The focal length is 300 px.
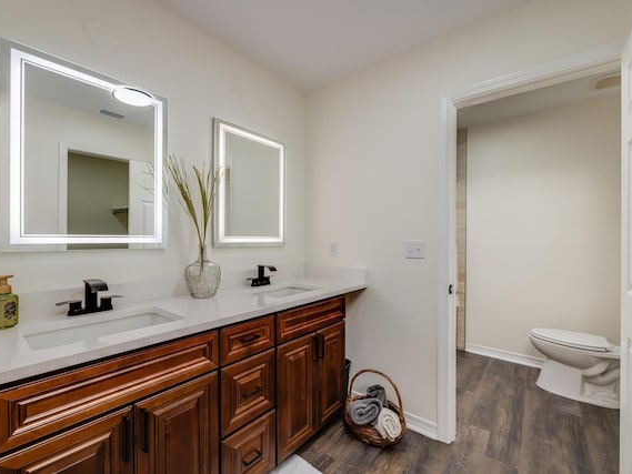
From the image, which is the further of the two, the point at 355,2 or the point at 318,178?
the point at 318,178

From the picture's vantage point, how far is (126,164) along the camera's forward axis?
149 cm

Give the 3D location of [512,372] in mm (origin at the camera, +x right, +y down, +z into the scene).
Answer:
(1730, 1191, 2578)

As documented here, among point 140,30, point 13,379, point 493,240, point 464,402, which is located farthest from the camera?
point 493,240

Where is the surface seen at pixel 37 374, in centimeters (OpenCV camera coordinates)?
(-73, 36, 80)

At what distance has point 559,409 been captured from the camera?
202 cm

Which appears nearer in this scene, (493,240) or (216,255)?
(216,255)

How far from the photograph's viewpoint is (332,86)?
2334mm

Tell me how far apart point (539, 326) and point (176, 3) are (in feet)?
11.9

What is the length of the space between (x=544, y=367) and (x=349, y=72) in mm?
2795

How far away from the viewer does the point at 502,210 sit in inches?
113

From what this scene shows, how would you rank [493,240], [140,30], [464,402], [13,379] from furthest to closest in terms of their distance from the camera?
[493,240] → [464,402] → [140,30] → [13,379]

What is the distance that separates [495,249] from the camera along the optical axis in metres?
2.91

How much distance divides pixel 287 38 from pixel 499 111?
81.3 inches

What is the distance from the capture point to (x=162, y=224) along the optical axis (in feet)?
5.23

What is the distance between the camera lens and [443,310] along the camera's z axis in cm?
175

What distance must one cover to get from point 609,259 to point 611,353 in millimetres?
797

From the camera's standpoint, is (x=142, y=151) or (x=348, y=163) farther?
(x=348, y=163)

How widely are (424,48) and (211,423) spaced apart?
232cm

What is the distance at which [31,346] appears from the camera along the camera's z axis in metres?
1.06

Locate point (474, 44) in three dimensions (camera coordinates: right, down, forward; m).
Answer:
(0.91, -1.10, 1.69)

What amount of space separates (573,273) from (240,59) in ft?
10.4

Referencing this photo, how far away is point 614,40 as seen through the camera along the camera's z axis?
1.31 metres
